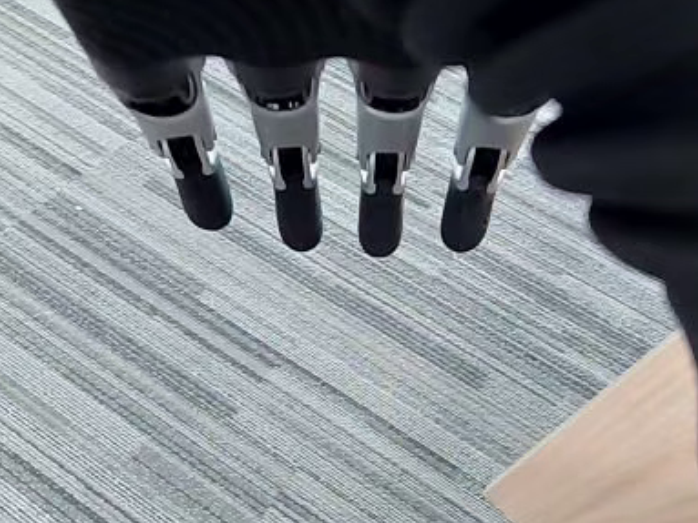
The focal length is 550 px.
depth of the point at (474, 307) (centimeters):
73
the point at (405, 449) depth estimate (centimeters):
59
depth to the point at (576, 396) (centimeters):
66
3D distance between the point at (19, 88) and the point at (576, 396) (centimeters):
91
d_depth(the point at (376, 378), the point at (693, 507)) (centimeters):
32
3D distance between the point at (376, 378) and the point at (693, 507) (centimeters):
37
the point at (19, 88) distance from viewpoint (centimeters):
88
measured depth of the point at (669, 359) (centimeters):
29
